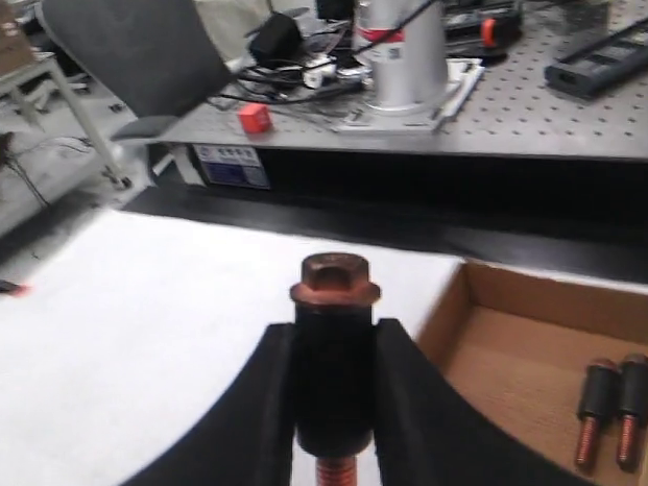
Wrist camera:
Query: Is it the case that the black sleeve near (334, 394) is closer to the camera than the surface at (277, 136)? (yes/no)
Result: yes
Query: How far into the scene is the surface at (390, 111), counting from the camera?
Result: That's 0.600 metres.
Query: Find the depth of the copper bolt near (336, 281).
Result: Somewhere near 0.107 metres.
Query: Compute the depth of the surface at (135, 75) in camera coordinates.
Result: It's roughly 1.304 metres from the lens.
